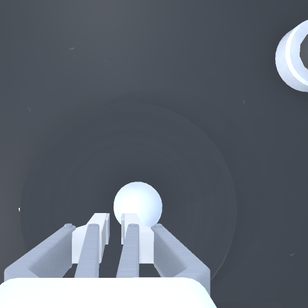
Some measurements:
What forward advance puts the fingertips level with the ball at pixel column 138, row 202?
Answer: Approximately 5.7 cm.
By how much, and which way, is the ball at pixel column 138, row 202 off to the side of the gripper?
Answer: Just about 2.2 cm to the right.
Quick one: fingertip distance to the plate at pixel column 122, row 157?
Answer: Around 12.2 cm to the plate at pixel column 122, row 157.
